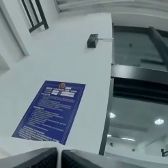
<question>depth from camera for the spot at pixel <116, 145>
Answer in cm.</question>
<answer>73.1 cm.</answer>
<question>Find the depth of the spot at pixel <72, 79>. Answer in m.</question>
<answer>0.708 m.</answer>
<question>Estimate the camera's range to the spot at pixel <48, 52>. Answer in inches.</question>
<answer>42.4 in.</answer>
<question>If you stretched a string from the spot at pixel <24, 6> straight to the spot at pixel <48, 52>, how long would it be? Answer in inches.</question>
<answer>43.2 in.</answer>
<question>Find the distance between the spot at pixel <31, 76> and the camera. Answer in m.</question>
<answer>0.807 m.</answer>
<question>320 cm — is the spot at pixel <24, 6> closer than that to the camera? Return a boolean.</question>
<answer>True</answer>
